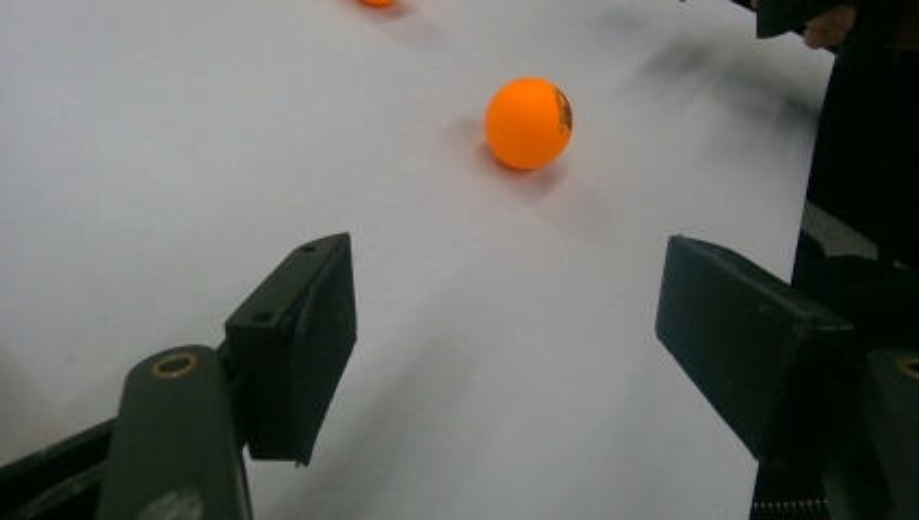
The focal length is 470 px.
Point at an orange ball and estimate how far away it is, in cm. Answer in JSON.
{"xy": [527, 113], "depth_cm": 19.9}
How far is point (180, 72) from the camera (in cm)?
20.9
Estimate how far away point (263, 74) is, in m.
0.223
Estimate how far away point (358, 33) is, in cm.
26.5
